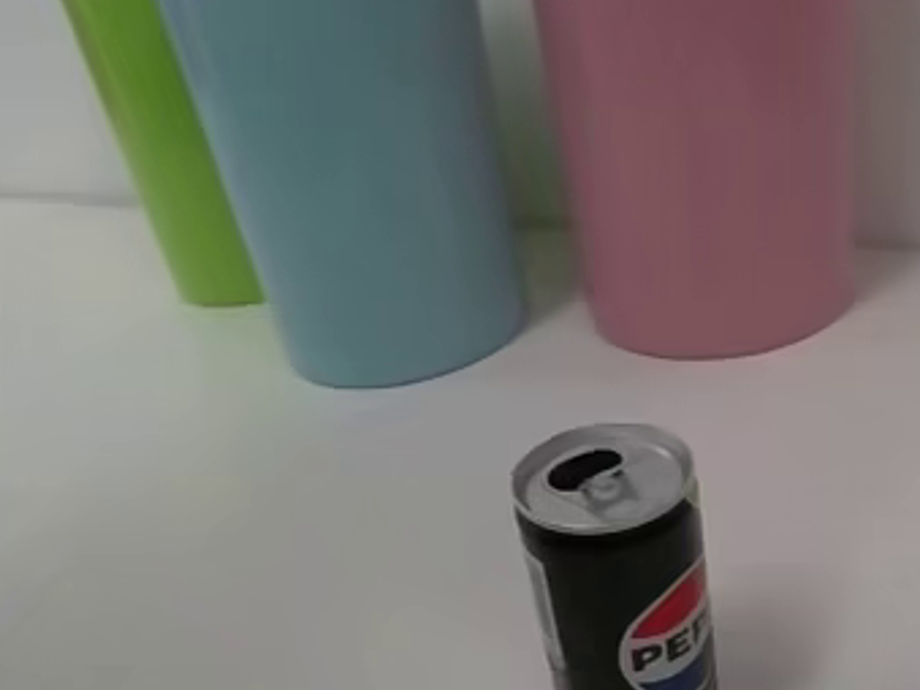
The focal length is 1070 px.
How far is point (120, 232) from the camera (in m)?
0.90
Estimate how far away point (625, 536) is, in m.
0.28
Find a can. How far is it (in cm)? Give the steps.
Location: (611, 539)
Edge pixels: (539, 612), (706, 591)
Span in pixels = √((706 − 539)² + (612 − 591)²) = 168 px
Physical span ≈ 4.8 cm
Distance = focal length × physical span ÷ span in pixels = 1070 × 4.8 ÷ 168 = 30.6 cm
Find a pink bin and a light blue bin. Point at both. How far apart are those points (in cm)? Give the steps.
Pink bin: at (698, 55), depth ≈ 46.6 cm
Light blue bin: at (346, 104), depth ≈ 50.0 cm
Offset across the image ≈ 16.1 cm
Depth offset = 50.0 − 46.6 = 3.4 cm
Total distance = √(offset across the image² + depth offset²) = √(16.1² + 3.4²) = 16.5 cm
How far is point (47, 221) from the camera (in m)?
0.96
